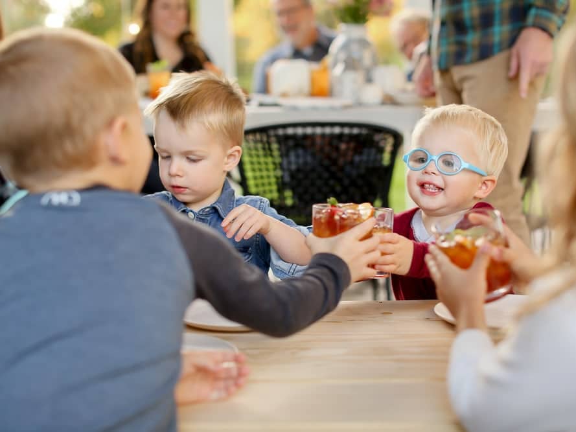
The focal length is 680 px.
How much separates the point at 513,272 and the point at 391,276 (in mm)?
670

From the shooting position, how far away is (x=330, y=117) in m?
3.09

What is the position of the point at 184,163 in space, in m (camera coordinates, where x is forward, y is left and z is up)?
(1.80, 0.27, 0.14)

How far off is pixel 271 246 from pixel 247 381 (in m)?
0.70

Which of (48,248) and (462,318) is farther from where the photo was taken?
(462,318)

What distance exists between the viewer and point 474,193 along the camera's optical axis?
1.80 meters

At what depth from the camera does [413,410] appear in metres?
0.96

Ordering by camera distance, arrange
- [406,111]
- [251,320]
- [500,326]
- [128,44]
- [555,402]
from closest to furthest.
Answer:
[555,402], [251,320], [500,326], [406,111], [128,44]

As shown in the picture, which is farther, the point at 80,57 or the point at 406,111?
the point at 406,111

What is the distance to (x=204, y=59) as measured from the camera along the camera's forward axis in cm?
462

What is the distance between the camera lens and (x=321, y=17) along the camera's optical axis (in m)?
7.13

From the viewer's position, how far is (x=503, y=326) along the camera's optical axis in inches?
49.4

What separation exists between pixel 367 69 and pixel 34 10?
222 inches

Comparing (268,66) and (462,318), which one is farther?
(268,66)

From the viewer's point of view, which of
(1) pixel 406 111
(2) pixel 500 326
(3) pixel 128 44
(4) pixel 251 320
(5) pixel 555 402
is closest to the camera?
(5) pixel 555 402

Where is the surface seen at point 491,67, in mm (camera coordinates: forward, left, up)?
(2569, -769, 564)

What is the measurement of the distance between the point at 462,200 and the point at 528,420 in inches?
40.0

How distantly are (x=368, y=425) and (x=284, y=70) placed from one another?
2.80 m

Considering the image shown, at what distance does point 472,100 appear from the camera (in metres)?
2.59

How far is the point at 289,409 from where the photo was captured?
96 cm

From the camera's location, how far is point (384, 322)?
1333 mm

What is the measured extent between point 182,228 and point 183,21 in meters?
4.01

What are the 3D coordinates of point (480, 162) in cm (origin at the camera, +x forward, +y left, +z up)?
(176, -50, 14)
